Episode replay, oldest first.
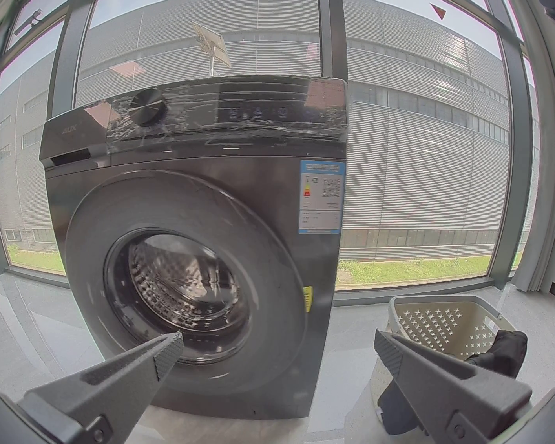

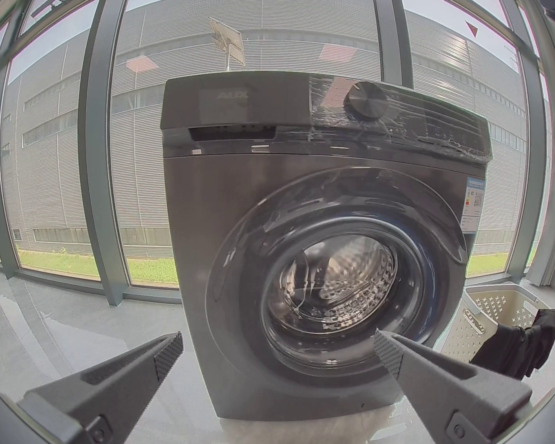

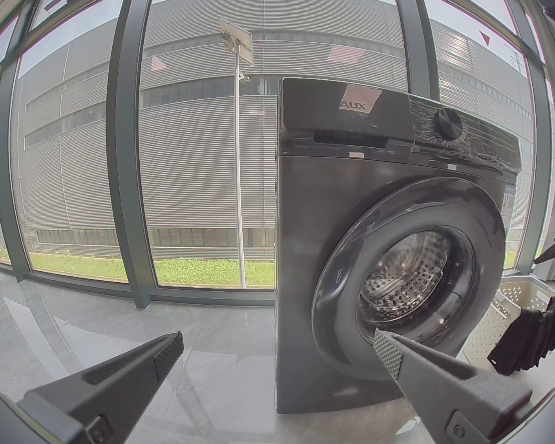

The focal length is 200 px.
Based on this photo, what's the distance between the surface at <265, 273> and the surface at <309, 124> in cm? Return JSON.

{"value_cm": 90.4}

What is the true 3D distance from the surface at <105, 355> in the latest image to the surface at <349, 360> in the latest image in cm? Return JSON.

{"value_cm": 95.6}

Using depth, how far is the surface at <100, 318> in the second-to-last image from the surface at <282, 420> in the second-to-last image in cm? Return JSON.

{"value_cm": 102.4}

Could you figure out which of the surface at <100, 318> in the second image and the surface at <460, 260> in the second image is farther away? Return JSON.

{"value": "surface at <100, 318> in the second image"}

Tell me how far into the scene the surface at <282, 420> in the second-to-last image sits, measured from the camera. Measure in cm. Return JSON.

{"value_cm": 43.9}

